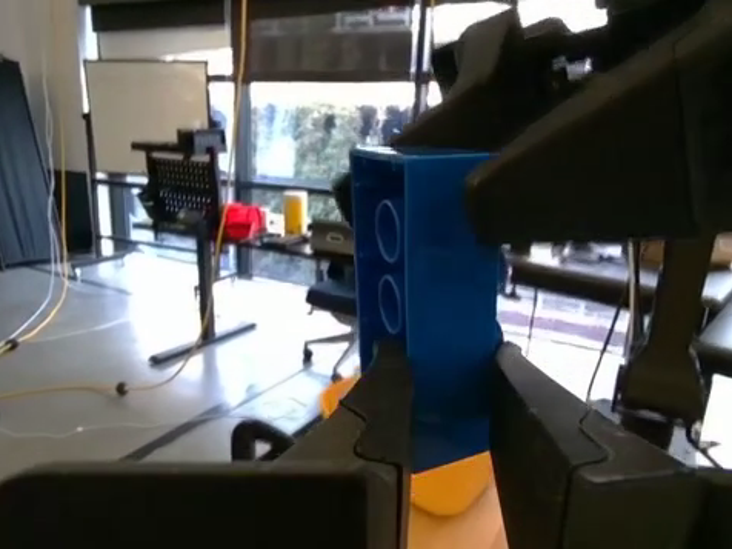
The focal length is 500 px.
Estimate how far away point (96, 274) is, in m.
4.43
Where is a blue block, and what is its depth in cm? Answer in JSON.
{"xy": [425, 266], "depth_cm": 9.0}
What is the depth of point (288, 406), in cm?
246.4
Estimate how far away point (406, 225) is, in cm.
8.9
